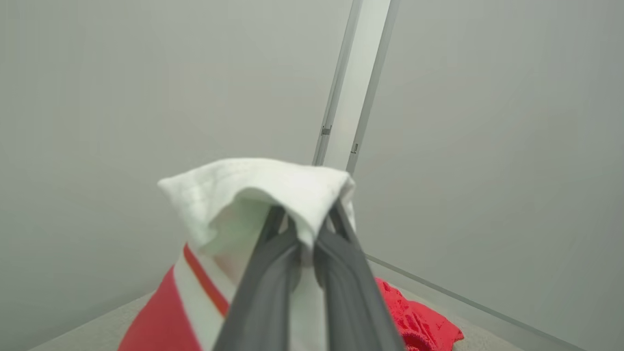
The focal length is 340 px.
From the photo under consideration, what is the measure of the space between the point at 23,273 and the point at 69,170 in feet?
0.429

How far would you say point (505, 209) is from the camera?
762mm

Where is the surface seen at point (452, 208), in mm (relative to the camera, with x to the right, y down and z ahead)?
(344, 80, 819)

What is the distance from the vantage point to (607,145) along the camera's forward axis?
2.132ft

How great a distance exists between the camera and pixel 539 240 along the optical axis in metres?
0.736

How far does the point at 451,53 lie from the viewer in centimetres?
77.5

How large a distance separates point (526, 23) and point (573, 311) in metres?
0.636

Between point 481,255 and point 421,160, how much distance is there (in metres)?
0.268

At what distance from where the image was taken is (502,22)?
0.718 metres

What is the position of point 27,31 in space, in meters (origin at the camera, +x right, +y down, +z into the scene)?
(-0.287, -0.145, 0.323)

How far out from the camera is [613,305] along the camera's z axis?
0.676 meters

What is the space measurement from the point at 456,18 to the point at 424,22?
2.87 inches

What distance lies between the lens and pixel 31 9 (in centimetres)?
32.0

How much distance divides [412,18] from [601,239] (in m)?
0.643

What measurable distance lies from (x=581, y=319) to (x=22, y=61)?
105.3 centimetres

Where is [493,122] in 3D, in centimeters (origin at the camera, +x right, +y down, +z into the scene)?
(40.9, -12.1, 74.7)

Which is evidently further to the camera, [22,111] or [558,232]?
[558,232]

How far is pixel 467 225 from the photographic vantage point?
0.807 metres

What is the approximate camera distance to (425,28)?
79.7cm

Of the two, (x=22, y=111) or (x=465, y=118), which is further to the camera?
(x=465, y=118)

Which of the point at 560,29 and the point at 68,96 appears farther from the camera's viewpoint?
the point at 560,29
